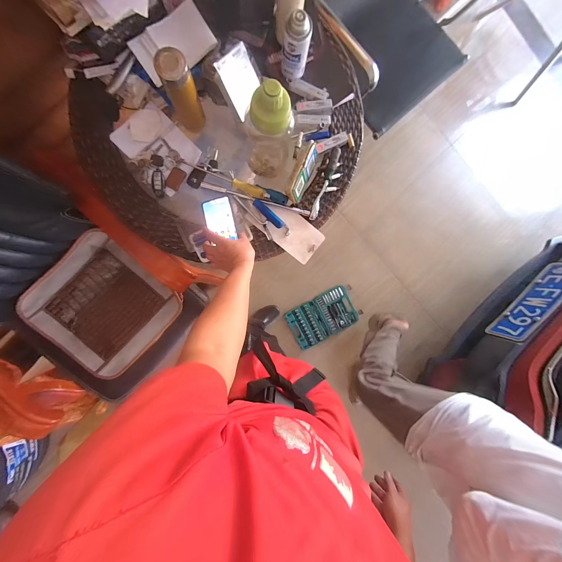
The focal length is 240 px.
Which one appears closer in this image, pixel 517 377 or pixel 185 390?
pixel 185 390

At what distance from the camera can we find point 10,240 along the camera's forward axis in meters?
0.694

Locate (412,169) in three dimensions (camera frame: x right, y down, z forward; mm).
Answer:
(862, -727, 1569)

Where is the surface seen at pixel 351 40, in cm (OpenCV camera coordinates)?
(22.5, -77.0, 76.8)

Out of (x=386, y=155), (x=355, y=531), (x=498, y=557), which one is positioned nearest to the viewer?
(x=355, y=531)

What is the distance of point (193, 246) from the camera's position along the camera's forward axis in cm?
66.7

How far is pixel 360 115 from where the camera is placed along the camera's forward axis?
708mm

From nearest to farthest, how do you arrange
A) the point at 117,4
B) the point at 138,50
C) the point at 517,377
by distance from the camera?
the point at 117,4
the point at 138,50
the point at 517,377

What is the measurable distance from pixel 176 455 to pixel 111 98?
848 mm

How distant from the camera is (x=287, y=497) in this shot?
164 mm

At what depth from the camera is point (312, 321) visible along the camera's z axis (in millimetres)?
1491

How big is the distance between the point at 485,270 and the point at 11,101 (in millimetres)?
2460

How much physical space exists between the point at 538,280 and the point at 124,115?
73.82 inches

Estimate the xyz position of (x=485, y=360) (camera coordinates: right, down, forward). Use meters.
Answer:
(0.926, 0.362, 1.089)

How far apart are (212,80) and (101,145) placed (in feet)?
1.127

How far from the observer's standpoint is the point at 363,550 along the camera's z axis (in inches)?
6.95

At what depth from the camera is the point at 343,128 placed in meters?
0.699

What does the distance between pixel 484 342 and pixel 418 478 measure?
0.861 meters

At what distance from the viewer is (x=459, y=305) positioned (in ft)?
5.280

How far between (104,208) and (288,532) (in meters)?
0.813

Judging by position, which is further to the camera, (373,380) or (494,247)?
(494,247)

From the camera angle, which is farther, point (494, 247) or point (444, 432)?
point (494, 247)

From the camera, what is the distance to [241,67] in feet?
1.916
